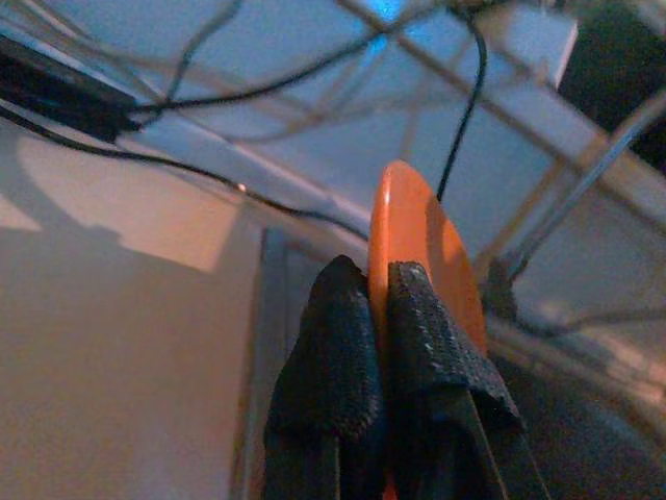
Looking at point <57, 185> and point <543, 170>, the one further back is point <543, 170>.
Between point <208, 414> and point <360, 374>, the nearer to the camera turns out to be point <360, 374>.
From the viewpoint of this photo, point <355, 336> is sixty-six millimetres away.
